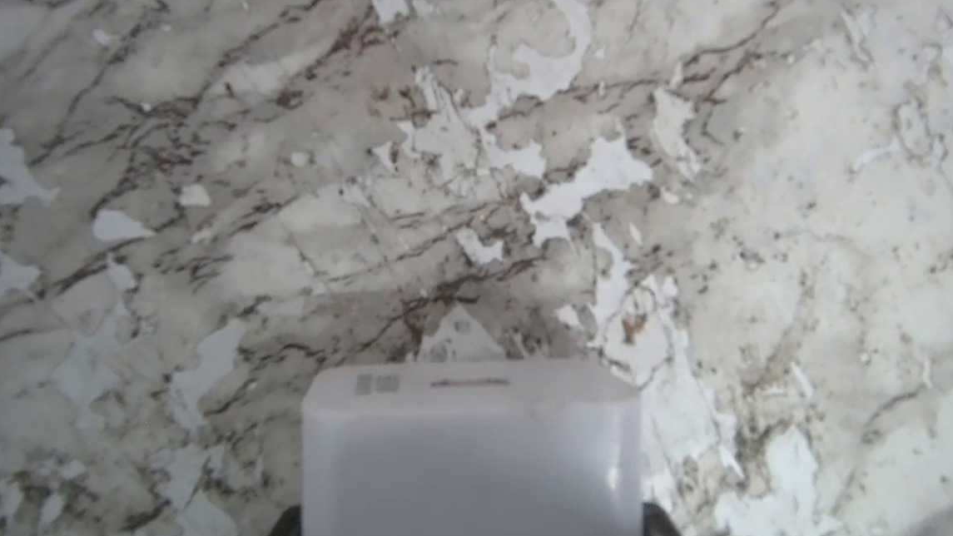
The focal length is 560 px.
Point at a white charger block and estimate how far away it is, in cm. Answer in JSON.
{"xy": [469, 474], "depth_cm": 6.9}
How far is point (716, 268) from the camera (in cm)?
11.3
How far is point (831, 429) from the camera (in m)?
0.114
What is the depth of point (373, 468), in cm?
6.9
